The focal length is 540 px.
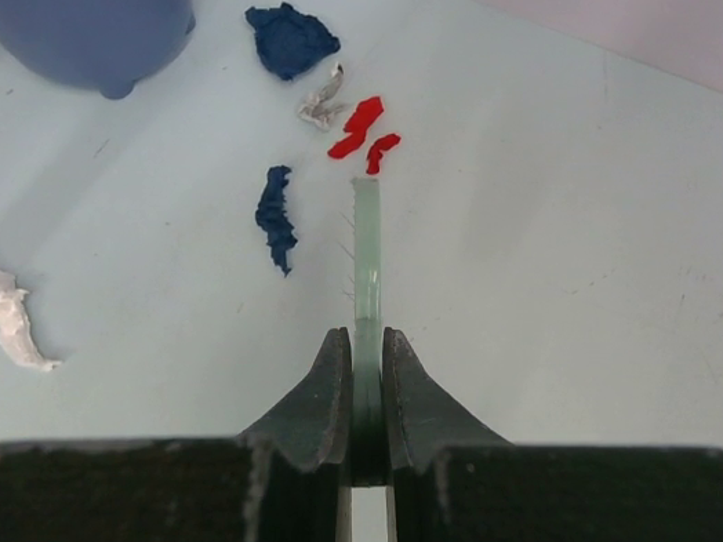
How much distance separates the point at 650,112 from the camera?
22.31 inches

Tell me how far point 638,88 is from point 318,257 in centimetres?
39.7

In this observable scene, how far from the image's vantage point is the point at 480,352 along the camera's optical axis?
1.523ft

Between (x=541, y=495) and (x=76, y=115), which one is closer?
(x=541, y=495)

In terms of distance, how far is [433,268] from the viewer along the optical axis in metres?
0.50

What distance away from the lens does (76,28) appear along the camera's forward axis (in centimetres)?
50.3

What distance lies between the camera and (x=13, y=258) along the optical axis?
0.51m

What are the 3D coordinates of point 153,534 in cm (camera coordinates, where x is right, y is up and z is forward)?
(-1.2, -1.6, 3.2)

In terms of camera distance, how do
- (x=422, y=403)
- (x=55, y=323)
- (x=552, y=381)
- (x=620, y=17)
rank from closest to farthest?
1. (x=422, y=403)
2. (x=552, y=381)
3. (x=55, y=323)
4. (x=620, y=17)

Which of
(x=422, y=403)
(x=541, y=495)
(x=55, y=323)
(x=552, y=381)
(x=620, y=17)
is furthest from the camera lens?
(x=620, y=17)

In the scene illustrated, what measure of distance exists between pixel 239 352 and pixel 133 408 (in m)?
0.10

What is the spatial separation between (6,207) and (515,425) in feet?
1.72

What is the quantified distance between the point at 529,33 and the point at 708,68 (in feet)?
0.63

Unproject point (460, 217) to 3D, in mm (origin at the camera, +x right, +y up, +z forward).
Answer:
(95, 52, 520)

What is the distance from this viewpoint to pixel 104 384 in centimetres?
46.1

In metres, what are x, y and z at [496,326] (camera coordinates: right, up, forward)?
(0.119, -0.049, 0.474)

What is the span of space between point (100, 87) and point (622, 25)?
56.3cm

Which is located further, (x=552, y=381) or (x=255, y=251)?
(x=255, y=251)

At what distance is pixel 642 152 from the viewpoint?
54.6 centimetres

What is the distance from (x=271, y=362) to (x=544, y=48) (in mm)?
458

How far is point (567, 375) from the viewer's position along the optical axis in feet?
1.49

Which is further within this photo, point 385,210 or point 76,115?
point 76,115

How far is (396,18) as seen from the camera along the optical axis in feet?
2.07
